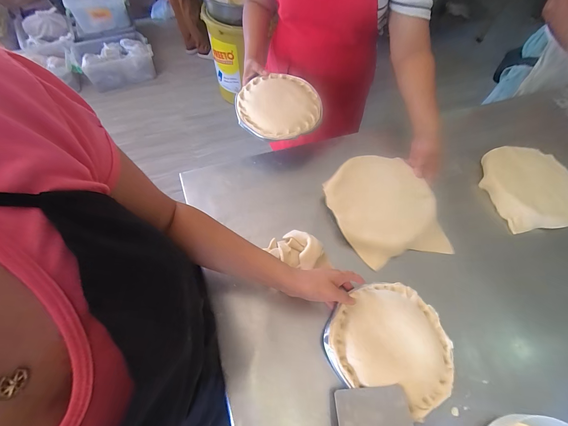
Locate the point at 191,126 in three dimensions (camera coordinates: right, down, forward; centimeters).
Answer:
(-67.9, -63.3, 189.8)

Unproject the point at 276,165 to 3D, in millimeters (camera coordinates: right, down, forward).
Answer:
(-17, -111, 608)

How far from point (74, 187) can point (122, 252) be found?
0.171 ft

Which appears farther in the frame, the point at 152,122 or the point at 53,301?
the point at 152,122

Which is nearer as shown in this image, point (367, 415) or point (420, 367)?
point (367, 415)

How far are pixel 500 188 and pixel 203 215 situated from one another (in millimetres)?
669

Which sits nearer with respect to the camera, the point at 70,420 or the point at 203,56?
the point at 70,420

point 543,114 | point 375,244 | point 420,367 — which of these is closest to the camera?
point 420,367

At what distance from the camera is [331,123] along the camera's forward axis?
915 mm

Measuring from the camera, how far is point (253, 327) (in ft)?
1.410

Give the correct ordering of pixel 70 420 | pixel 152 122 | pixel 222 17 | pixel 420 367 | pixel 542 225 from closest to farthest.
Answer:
1. pixel 70 420
2. pixel 420 367
3. pixel 542 225
4. pixel 222 17
5. pixel 152 122

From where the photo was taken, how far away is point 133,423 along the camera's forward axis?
0.567ft

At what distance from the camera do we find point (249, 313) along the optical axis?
0.439 metres

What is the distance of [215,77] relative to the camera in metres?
2.038

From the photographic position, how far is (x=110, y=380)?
0.165 metres

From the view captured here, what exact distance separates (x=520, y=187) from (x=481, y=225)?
14.3cm

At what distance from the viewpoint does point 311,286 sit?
0.364 metres

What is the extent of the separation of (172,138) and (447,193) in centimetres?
184.3

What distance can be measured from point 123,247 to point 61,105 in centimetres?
10.8

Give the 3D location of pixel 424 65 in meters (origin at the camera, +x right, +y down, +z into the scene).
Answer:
(0.360, -0.378, 0.663)

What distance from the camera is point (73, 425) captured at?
14.8 centimetres

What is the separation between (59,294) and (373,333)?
0.399m

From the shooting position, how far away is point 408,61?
0.681 meters
